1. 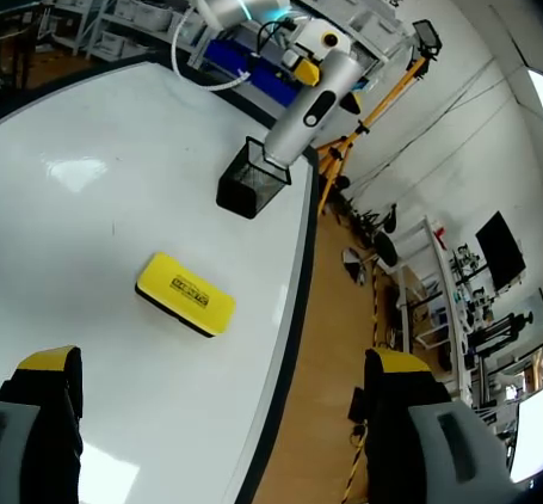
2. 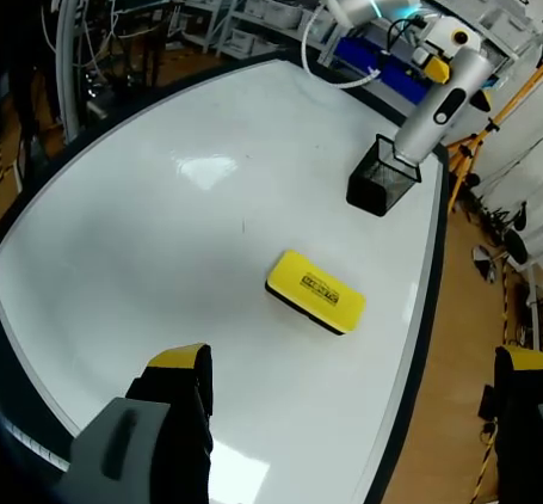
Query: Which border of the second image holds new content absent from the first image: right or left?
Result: left
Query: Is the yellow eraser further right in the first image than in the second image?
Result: no
